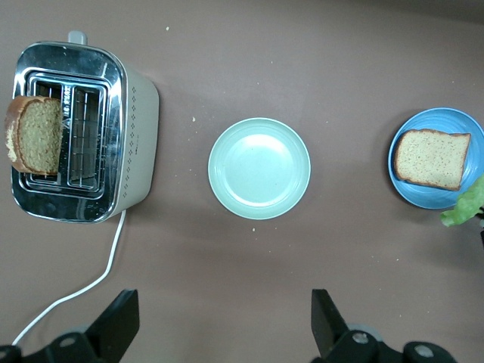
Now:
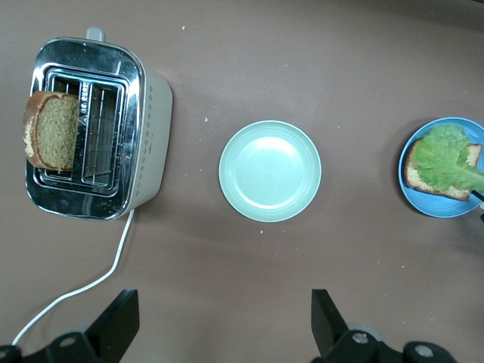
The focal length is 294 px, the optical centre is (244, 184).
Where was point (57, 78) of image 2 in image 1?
[38, 82]
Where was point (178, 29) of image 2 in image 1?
[162, 30]
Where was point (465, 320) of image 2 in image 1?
[461, 311]
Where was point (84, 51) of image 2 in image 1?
[64, 55]
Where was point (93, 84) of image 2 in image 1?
[75, 87]
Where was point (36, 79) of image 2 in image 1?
[18, 83]
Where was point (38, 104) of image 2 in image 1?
[19, 109]
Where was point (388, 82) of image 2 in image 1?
[374, 75]
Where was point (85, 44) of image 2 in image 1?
[65, 47]
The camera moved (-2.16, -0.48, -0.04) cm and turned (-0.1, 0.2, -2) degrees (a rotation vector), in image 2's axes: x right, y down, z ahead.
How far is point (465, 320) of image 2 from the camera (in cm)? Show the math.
Match in image 1: (461, 311)
Lens distortion: small
With the camera's turn undone = (461, 311) rotated by (0.1, -0.2, 2) degrees = (455, 318)
Parallax in x = 455 - 465 = -10 px
Pixels from centre = 455 - 244 = 211 px
Depth = (focal length * move right - pixels from centre * move ahead) / parallax = (294 * (-2.16) - 211 * (-0.04)) / (-10) = (-635.04 - (-8.44)) / (-10) = -626.6 / (-10) = 62.7 cm
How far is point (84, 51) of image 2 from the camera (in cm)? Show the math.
Match in image 1: (64, 55)
Lens distortion: small
With the camera's turn undone = (64, 55) rotated by (0.1, -0.2, 2) degrees = (67, 48)
Parallax in x = 67 - 84 = -17 px
Pixels from centre = 67 - 244 = -177 px
Depth = (focal length * move right - pixels from centre * move ahead) / parallax = (294 * (-2.16) - (-177) * (-0.04)) / (-17) = (-635.04 - 7.08) / (-17) = -642.12 / (-17) = 37.8 cm
